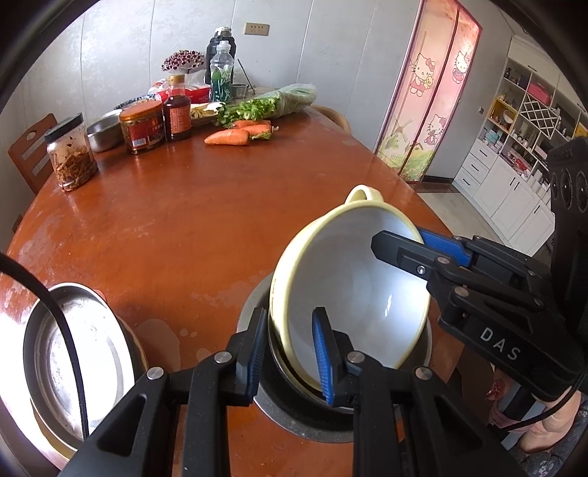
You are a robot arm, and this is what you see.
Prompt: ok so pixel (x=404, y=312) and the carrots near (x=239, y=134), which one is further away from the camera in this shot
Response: It would be the carrots near (x=239, y=134).

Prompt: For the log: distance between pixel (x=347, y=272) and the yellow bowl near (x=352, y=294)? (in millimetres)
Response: That's roughly 18 millimetres.

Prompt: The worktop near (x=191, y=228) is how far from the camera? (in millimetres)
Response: I'd estimate 253 millimetres.

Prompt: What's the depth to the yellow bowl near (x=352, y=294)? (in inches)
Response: It's about 6.1 inches away.

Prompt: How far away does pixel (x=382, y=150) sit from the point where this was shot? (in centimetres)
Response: Looks like 165.8 centimetres.

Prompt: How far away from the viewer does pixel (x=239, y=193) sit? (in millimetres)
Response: Somewhere near 305 millimetres.

